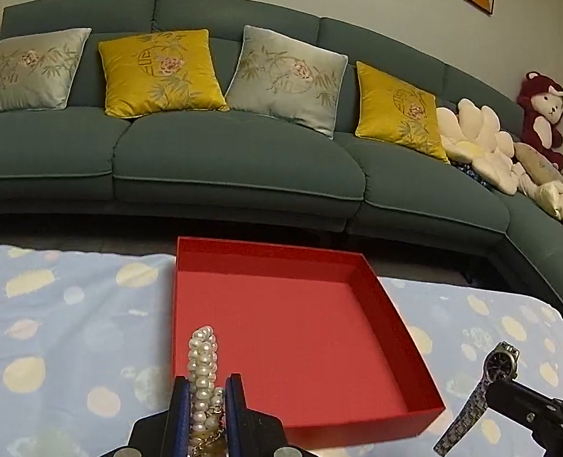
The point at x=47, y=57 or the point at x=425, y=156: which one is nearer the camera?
The point at x=47, y=57
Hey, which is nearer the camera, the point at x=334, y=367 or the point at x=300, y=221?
The point at x=334, y=367
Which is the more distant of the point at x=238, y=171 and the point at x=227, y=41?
The point at x=227, y=41
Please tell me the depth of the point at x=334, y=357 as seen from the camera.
Around 36.5 centimeters
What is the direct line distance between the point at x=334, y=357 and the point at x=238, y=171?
Around 65.7 centimeters
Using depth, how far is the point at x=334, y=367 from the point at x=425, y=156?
Around 118.4 centimeters
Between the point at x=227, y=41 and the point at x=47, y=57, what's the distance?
Around 70.7 centimeters
